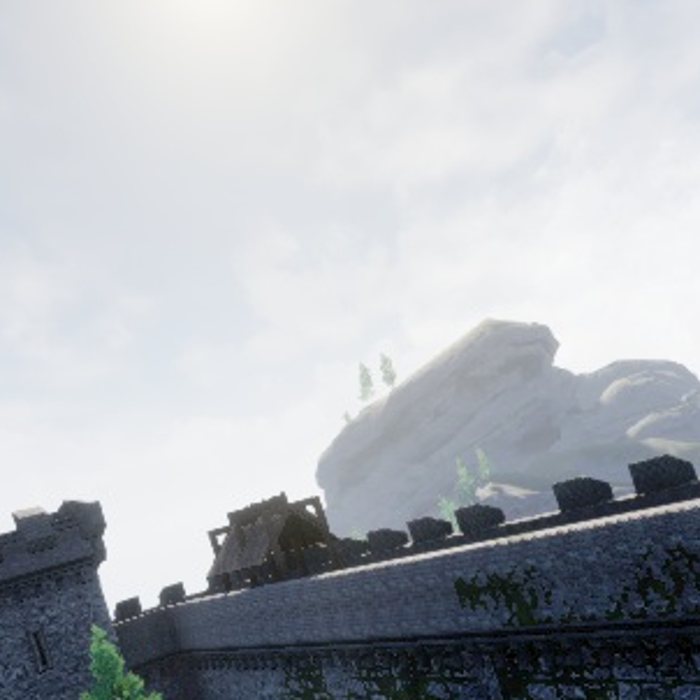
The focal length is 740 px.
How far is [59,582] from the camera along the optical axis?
36.5 meters

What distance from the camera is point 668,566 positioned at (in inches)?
648

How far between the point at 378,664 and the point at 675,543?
1427cm

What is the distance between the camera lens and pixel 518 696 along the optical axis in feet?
69.3

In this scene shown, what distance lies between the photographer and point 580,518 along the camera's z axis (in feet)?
75.6

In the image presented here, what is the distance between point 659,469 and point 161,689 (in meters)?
31.7

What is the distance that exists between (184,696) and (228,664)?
6.26 metres

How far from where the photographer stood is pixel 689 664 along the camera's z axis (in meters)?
16.7

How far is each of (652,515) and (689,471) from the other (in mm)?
5468

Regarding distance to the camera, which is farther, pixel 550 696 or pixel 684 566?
pixel 550 696

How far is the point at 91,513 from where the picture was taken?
37930 millimetres

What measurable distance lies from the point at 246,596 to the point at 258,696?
6.01 meters

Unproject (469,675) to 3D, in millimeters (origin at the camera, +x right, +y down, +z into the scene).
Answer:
(3928, 10808, 22733)

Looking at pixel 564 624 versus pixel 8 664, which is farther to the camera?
pixel 8 664

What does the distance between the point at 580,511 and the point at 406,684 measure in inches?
361

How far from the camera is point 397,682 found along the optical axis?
25.8 m

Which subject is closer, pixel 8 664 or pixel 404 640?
pixel 404 640

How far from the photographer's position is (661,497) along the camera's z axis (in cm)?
2079

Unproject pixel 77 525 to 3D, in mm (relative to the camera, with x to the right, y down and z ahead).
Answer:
(-14033, 9305, 37717)

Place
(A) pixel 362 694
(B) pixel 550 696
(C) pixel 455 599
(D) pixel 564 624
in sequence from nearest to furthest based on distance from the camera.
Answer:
(D) pixel 564 624
(B) pixel 550 696
(C) pixel 455 599
(A) pixel 362 694

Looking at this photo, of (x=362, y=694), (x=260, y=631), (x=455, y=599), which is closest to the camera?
(x=455, y=599)

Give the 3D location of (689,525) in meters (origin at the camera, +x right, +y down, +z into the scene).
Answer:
(7.67, 4.03, 16.01)

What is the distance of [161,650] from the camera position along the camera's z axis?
40305 mm
